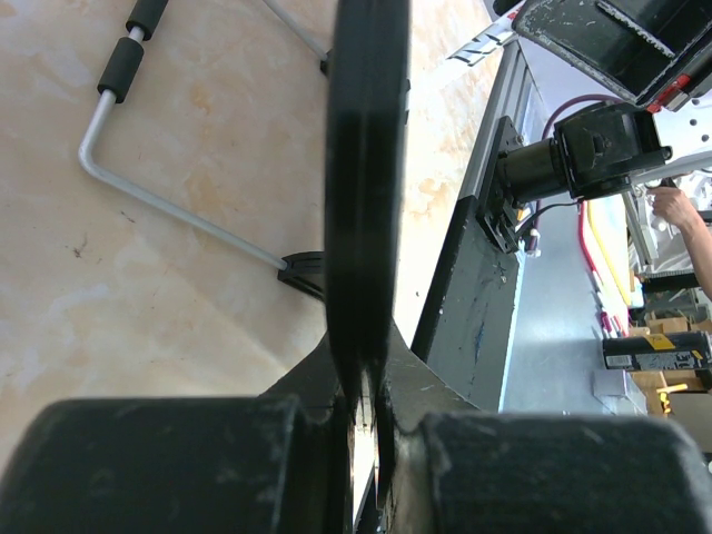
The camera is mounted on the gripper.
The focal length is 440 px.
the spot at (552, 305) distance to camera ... 58.4 centimetres
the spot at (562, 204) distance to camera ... 72.1 centimetres
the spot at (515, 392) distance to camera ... 43.9 centimetres
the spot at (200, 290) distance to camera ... 19.4 centimetres
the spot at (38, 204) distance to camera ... 15.1 centimetres
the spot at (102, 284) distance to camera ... 16.3 centimetres
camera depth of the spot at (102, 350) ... 15.9 centimetres
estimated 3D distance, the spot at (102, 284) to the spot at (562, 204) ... 71.5 centimetres
